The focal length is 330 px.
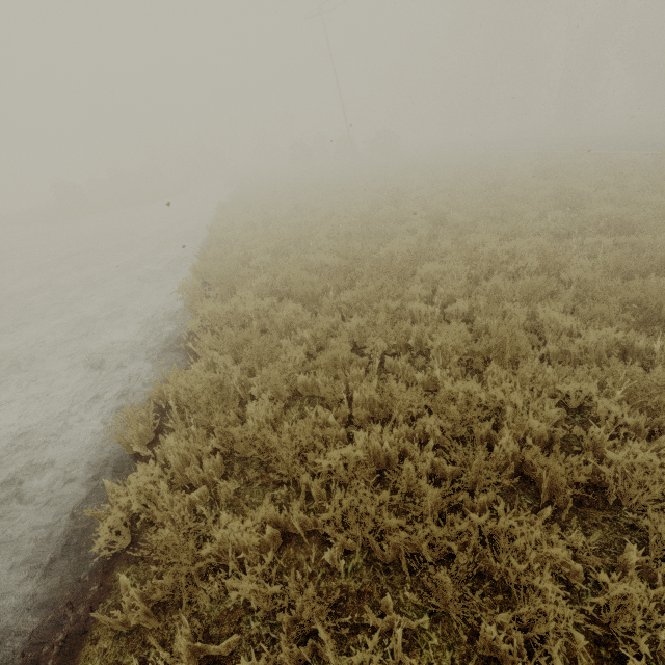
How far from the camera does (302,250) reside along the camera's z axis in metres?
9.55

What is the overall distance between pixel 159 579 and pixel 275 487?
1.19 m

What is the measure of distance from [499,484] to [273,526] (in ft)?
7.02

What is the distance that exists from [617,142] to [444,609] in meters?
26.0

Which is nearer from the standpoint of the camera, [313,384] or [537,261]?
[313,384]

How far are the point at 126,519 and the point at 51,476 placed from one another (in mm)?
1780

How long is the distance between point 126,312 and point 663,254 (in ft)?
37.2

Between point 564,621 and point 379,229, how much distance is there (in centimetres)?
944

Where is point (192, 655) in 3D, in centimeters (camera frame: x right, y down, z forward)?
(-95, 219, 226)

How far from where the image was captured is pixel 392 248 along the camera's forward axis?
7.71 metres

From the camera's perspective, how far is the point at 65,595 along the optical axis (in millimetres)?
2869

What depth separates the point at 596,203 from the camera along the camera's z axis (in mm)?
8828

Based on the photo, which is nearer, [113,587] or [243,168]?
[113,587]

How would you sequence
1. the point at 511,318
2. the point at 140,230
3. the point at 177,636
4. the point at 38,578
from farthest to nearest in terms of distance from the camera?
the point at 140,230 → the point at 511,318 → the point at 38,578 → the point at 177,636

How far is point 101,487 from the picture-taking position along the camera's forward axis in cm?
382

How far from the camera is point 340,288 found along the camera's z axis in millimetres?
6660

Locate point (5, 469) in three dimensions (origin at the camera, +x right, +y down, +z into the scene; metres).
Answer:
(-4.28, 1.79, 4.36)

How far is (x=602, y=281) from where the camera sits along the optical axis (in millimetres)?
5309

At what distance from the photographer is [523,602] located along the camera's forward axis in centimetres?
224

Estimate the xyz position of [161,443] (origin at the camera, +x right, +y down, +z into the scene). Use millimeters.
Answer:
(-2019, 1307, 3928)

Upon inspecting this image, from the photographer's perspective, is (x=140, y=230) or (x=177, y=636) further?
(x=140, y=230)

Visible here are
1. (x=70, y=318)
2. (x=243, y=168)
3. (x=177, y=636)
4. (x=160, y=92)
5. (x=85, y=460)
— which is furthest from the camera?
(x=160, y=92)

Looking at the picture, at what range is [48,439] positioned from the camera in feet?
15.6
